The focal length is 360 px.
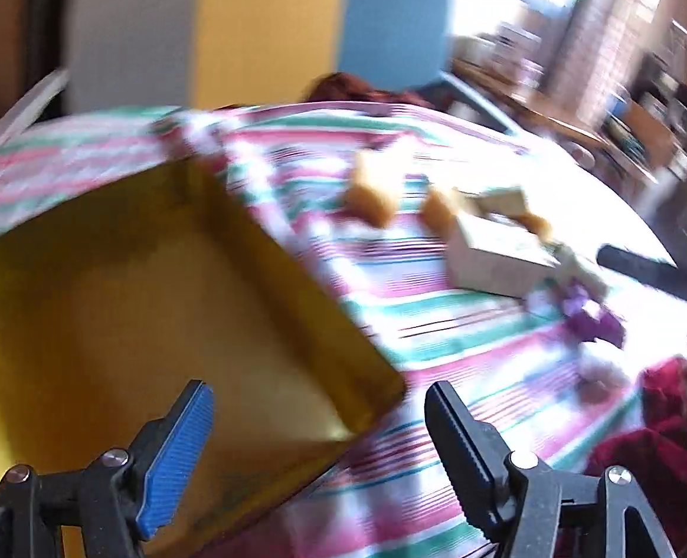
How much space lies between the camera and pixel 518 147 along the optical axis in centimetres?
73.7

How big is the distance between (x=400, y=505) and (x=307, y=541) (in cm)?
6.1

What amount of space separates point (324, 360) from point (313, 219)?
0.148 meters

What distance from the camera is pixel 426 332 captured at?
287 mm

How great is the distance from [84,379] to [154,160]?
27.7cm

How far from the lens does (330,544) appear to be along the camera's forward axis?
0.166 m

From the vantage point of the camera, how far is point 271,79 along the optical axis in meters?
0.864

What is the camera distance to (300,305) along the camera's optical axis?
0.250 meters

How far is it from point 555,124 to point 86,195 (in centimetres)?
124.4

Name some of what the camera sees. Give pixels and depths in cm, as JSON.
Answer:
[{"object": "gold tin", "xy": [137, 341], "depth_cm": 22.6}, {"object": "striped tablecloth", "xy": [474, 341], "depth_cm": 29.3}]

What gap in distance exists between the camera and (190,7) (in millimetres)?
667

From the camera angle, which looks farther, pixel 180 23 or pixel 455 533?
pixel 180 23

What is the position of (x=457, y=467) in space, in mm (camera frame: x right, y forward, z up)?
(30, 82, -49)

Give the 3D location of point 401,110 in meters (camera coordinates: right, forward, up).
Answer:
(0.096, 0.534, 0.270)

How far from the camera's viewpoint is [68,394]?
18.4 centimetres

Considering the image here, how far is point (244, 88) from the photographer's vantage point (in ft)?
2.810

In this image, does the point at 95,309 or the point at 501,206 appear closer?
the point at 95,309

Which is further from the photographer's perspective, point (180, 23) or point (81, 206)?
point (180, 23)
